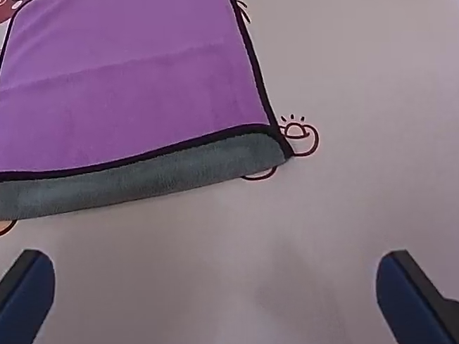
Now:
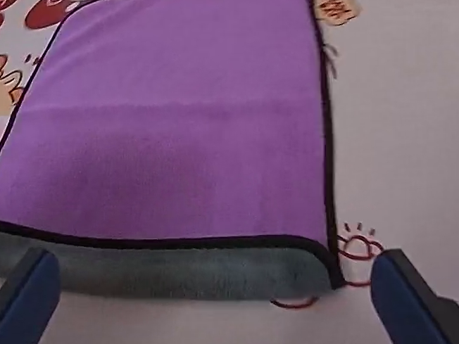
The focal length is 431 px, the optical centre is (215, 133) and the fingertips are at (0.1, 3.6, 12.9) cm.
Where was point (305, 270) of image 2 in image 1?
[263, 147]
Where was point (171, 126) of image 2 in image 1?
[130, 77]
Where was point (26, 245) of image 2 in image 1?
[38, 186]
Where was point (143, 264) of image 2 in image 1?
[139, 173]
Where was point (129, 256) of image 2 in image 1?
[125, 170]
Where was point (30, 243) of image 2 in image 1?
[41, 184]
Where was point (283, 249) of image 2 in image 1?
[243, 136]
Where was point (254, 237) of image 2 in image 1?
[219, 132]
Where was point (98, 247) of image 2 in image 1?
[97, 170]
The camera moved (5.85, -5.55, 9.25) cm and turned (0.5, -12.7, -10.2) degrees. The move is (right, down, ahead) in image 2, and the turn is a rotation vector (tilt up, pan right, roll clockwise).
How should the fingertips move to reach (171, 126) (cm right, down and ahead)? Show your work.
In image 1: (130, 77)
Lens distortion: small
Without the rotation = (130, 77) rotated by (-0.5, 12.7, 10.2) degrees = (237, 76)
Parallax in x = 237 − 171 = 66 px
Pixels from centre = 237 − 215 = 22 px
Depth = (focal length × move right − pixels from centre × move ahead) ÷ parallax = (431 × 5.85 − 22 × 9.25) ÷ 66 = (2521.35 − 203.5) ÷ 66 = 2317.85 ÷ 66 = 35.1 cm
Right of the camera = (x − centre x) × depth ÷ focal length = (171 − 215) × 35.1 ÷ 431 = -3.6 cm
Down from the camera = (y − centre y) × depth ÷ focal length = (126 − 133) × 35.1 ÷ 431 = -0.6 cm
From the fingertips = (right, down, depth) − fingertips = (-3.6, -0.6, 35.1) − (0.1, 3.6, 12.9) = (-3.7, -4.2, 22.2) cm
Would the fingertips close on that exact spot? no
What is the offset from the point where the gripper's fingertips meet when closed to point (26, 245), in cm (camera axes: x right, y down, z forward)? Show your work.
In image 1: (38, 186)
Lens distortion: large, but it has little effect on this depth
Without the rotation = (38, 186) rotated by (-0.5, 12.7, 10.2) degrees = (135, 164)
Parallax in x = 135 − 26 = 109 px
Pixels from centre = 135 − 215 = -80 px
Depth = (focal length × move right − pixels from centre × move ahead) ÷ parallax = (431 × 5.85 − (-80) × 9.25) ÷ 109 = (2521.35 − (-740)) ÷ 109 = 3261.35 ÷ 109 = 29.9 cm
Right of the camera ≈ -14.5 cm
Down from the camera ≈ 8.6 cm
From the fingertips = (right, down, depth) − fingertips = (-14.5, 8.6, 29.9) − (0.1, 3.6, 12.9) = (-14.6, 5.0, 17.0) cm
Would the fingertips close on that exact spot? no
